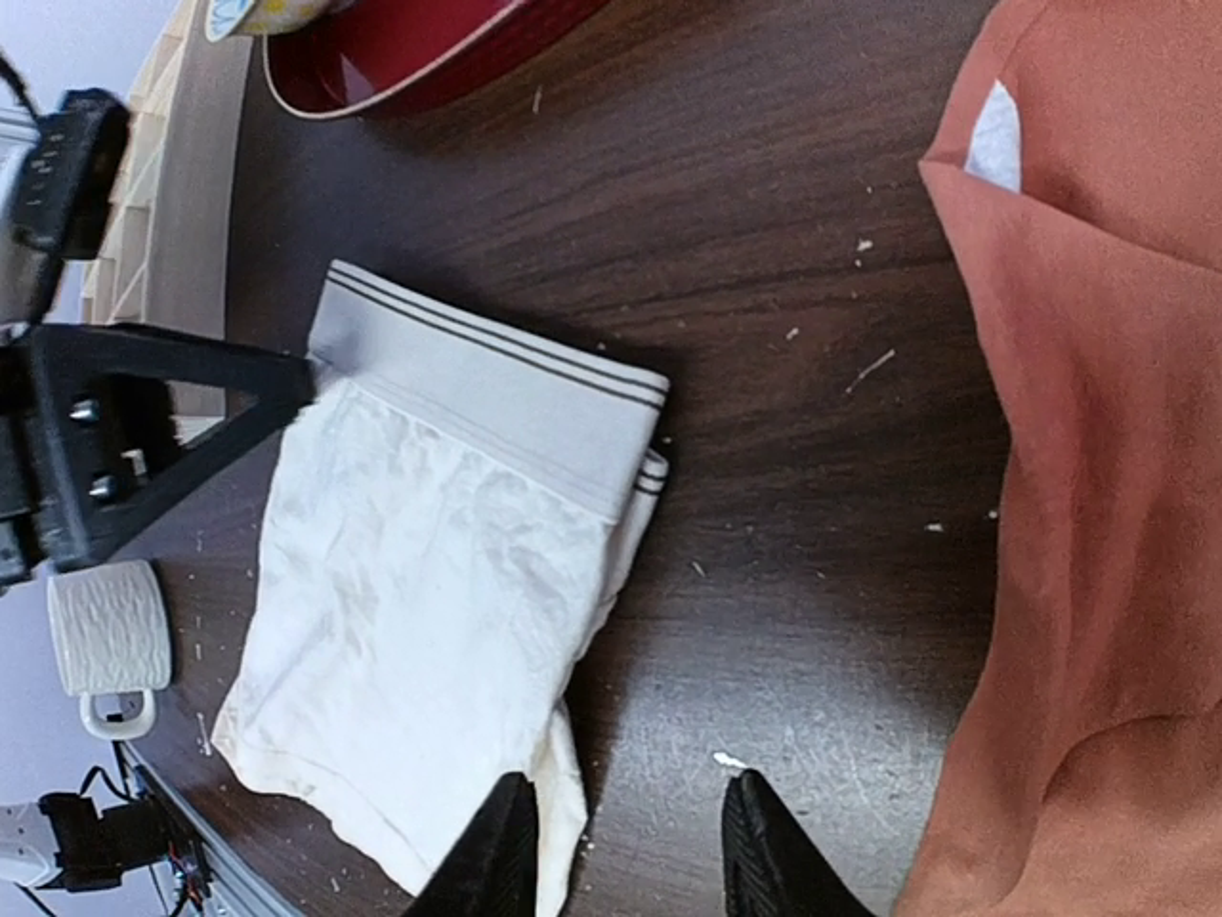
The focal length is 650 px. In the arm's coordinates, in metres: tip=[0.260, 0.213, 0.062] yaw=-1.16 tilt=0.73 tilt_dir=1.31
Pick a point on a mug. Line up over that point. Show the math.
Mug: pixel (107, 610)
Going straight down, the gripper lands at: (771, 698)
Gap right in the image ≈ -0.437 m
Gap up in the image ≈ -0.039 m, after correcting for the viewing angle (in raw pixels, the point is above the landing spot)
Image right, in the arm's axes = (cos(yaw), sin(yaw)) = (cos(-1.16), sin(-1.16)) = (0.399, -0.917)
Image up, in the arm's axes = (-sin(yaw), cos(yaw)) = (0.917, 0.399)
Move = gap right × image right + gap up × image up = -0.437 × (0.399, -0.917) + (-0.039) × (0.917, 0.399) = (-0.210, 0.385) m
New position = tip + move = (0.260, 0.213) + (-0.210, 0.385) = (0.050, 0.598) m
Distance to move = √((-0.210)² + 0.385²) = 0.439 m
Lined up before the move (within 0.02 m)? 0.439 ≥ 0.02, so no
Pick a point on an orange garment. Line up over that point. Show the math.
Orange garment: pixel (1079, 791)
Going straight down, the gripper lands at: (771, 698)
Gap right in the image ≈ 0.071 m
Gap up in the image ≈ -0.015 m
Image right, in the arm's axes = (cos(yaw), sin(yaw)) = (cos(-1.16), sin(-1.16)) = (0.399, -0.917)
Image up, in the arm's axes = (-sin(yaw), cos(yaw)) = (0.917, 0.399)
Move = gap right × image right + gap up × image up = 0.071 × (0.399, -0.917) + (-0.015) × (0.917, 0.399) = (0.015, -0.071) m
New position = tip + move = (0.260, 0.213) + (0.015, -0.071) = (0.275, 0.142) m
Distance to move = √(0.015² + (-0.071)²) = 0.073 m
Lined up before the move (within 0.02 m)? 0.073 ≥ 0.02, so no
